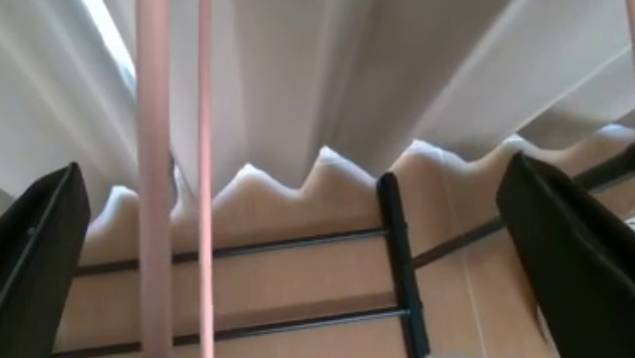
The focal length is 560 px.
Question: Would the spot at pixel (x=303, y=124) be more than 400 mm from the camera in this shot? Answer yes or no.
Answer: yes

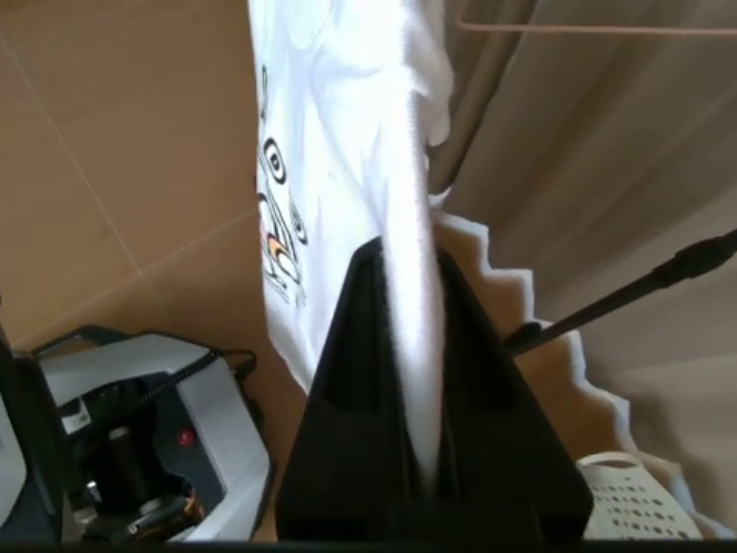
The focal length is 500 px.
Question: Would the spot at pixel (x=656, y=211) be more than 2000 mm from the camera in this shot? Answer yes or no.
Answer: no

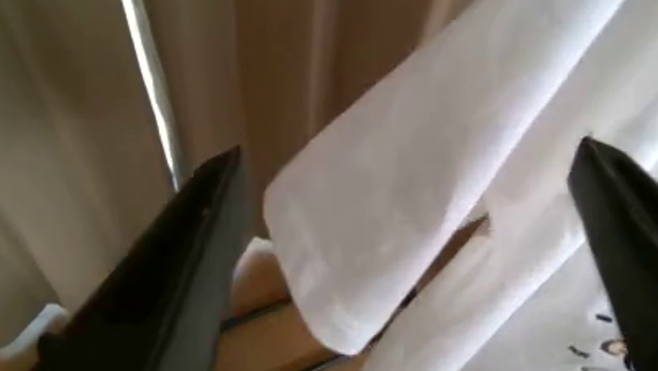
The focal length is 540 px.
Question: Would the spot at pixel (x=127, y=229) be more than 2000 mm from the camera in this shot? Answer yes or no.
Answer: no

